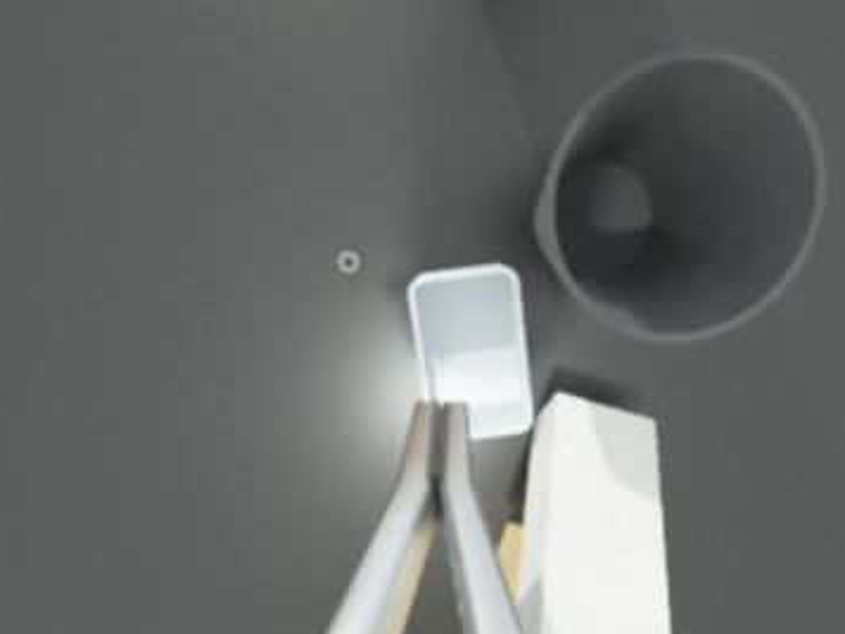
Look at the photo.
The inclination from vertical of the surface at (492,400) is 90°.
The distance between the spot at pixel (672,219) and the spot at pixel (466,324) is 4.5 inches.
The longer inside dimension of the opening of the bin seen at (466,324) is 3.2 inches.
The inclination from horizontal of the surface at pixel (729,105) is 82°.
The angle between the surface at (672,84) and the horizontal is 82°.
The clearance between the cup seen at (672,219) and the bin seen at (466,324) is 0.7 inches.
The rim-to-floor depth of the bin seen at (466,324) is 0.9 inches.
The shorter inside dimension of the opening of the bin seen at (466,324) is 1.9 inches.
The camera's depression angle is 80°.
